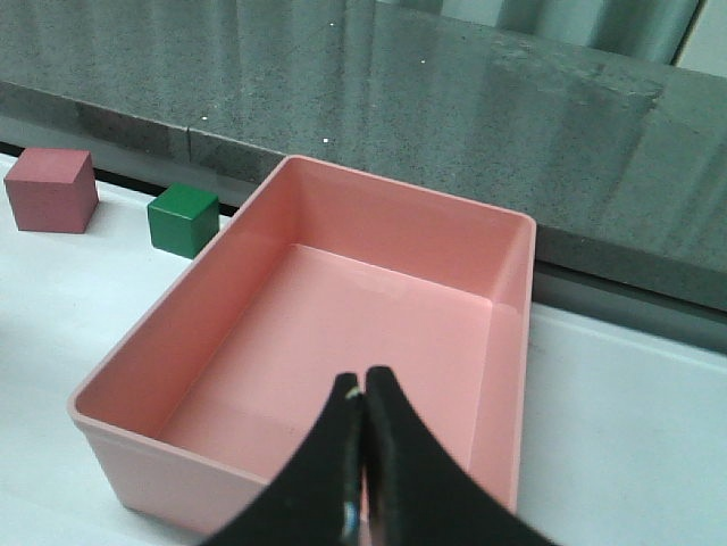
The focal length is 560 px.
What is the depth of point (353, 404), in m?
0.10
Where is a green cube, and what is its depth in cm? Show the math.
Location: (183, 215)
Endpoints: (174, 252), (191, 186)
Size in the image = √((191 - 174)² + (252 - 186)²) = 68 px
Actual size ≈ 6.7 cm
Depth = focal length · actual size / size in the image = 560 · 6.7 / 68 = 55.2 cm
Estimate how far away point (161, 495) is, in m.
0.33
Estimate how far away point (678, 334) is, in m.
0.55
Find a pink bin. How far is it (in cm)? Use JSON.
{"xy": [342, 270], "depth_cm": 56.2}
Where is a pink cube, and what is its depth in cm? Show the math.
Location: (51, 181)
Endpoints: (49, 231), (53, 150)
Size in the image = √((53 - 49)² + (231 - 150)²) = 81 px
Actual size ≈ 8.1 cm
Depth = focal length · actual size / size in the image = 560 · 8.1 / 81 = 56.0 cm
